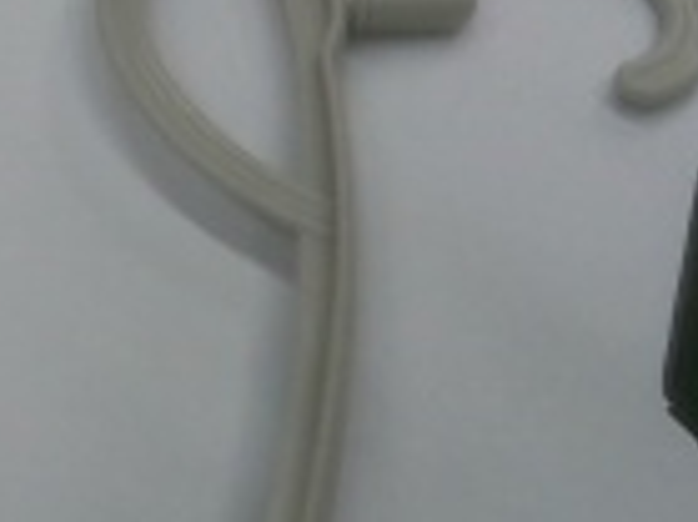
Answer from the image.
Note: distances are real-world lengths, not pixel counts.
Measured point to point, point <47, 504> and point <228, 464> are 1 inch apart.
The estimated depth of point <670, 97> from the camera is 9 inches.
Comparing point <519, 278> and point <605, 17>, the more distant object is point <605, 17>.
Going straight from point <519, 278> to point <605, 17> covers 3 inches.
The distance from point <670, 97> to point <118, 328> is 5 inches.
